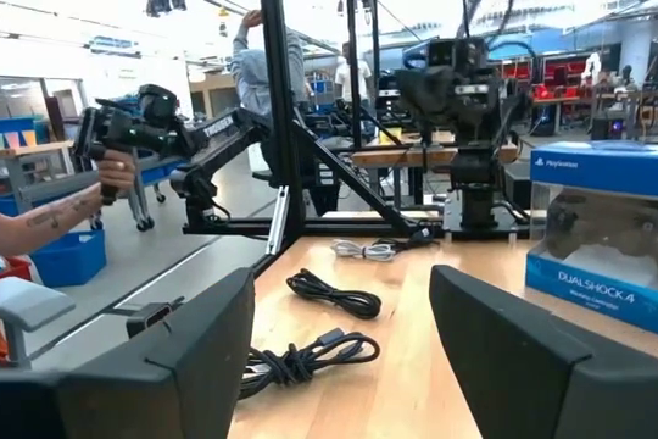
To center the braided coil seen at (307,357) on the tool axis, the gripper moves 15 mm to the left and 203 mm down.
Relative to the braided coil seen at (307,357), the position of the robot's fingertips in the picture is higher.
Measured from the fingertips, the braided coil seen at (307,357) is 295 mm away.
